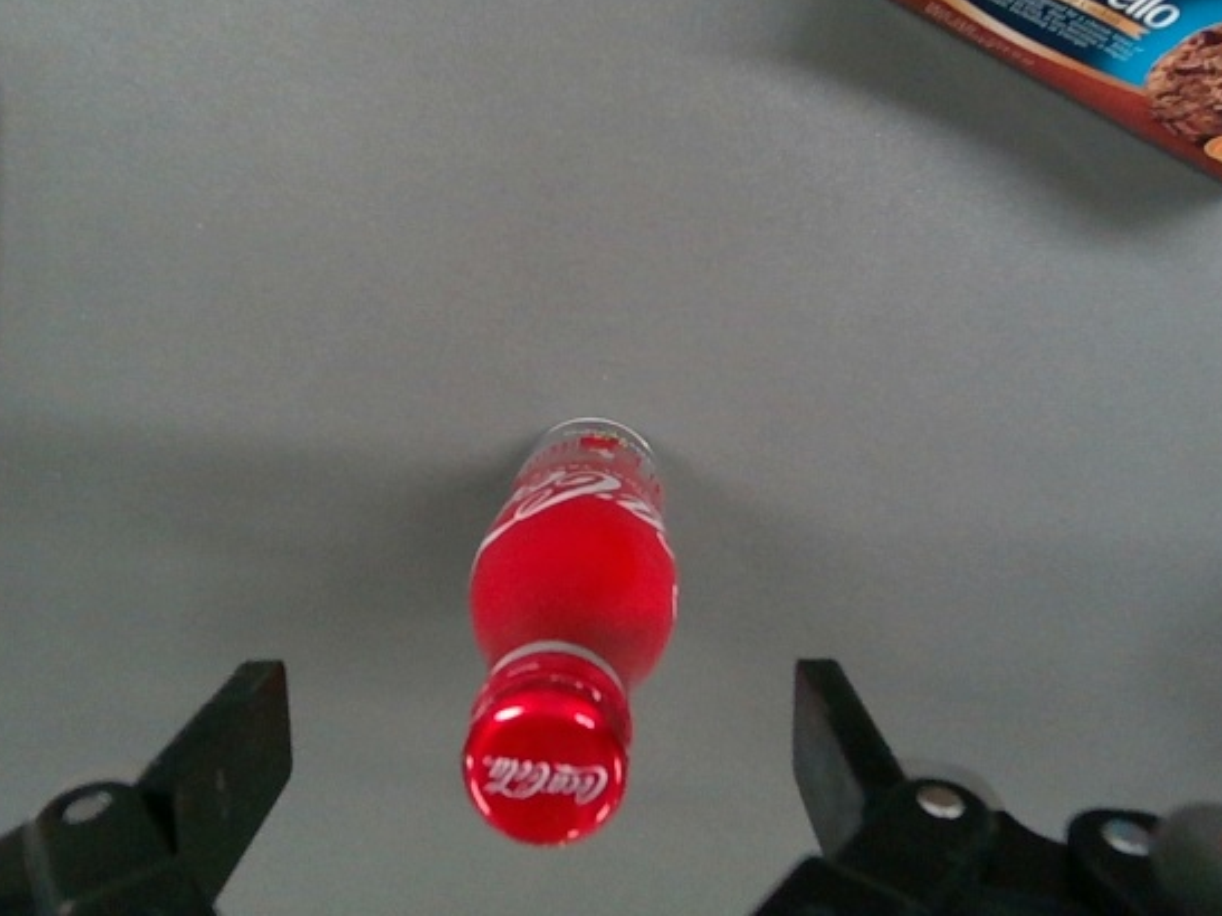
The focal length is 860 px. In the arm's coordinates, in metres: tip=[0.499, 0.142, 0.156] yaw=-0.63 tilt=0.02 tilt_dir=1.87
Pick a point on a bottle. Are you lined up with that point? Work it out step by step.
Bottle: pixel (575, 602)
Where the gripper would land: (532, 676)
Gap right in the picture ~ 0.006 m
Gap up in the picture ~ 0.001 m
Picture right, in the arm's axes = (cos(yaw), sin(yaw)) = (cos(-0.63), sin(-0.63)) = (0.808, -0.589)
Picture up, in the arm's axes = (-sin(yaw), cos(yaw)) = (0.589, 0.808)
Move = gap right * picture right + gap up * picture up = 0.006 * (0.808, -0.589) + 0.001 * (0.589, 0.808) = (0.005, -0.003) m
Goal = tip + move = (0.499, 0.142) + (0.005, -0.003) = (0.504, 0.139) m
Length of the move = sqrt(0.005**2 + (-0.003)**2) = 0.006 m
Lined up (within 0.02 m)? 0.006 < 0.02, so yes
